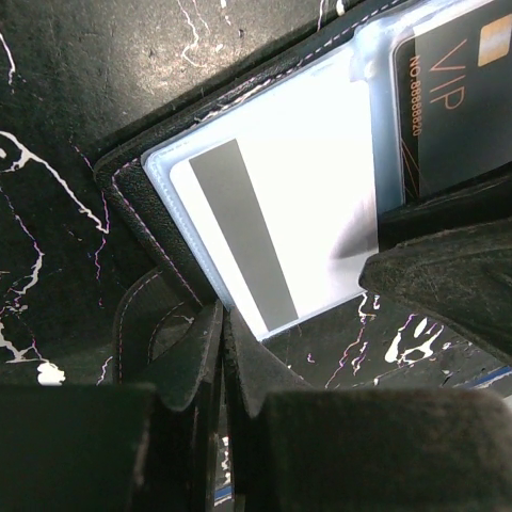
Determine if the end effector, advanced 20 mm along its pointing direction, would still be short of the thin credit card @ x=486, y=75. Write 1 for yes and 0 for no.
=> 1
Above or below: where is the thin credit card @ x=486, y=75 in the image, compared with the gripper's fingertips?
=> above
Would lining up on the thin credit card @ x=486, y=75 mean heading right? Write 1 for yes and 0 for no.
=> 1
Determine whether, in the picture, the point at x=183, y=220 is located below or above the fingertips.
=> above
